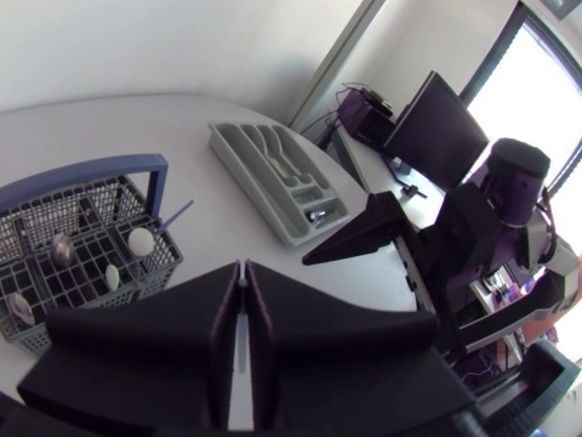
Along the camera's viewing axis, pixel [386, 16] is 1.360 metres out.
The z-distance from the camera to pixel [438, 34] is 1.562 metres.
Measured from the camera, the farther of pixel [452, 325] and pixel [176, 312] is pixel [452, 325].
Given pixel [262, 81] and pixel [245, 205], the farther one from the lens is pixel [262, 81].
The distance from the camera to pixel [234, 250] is 0.493 metres.
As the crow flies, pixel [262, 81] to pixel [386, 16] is 1.109 metres.
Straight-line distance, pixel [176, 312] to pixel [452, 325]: 0.191 metres.
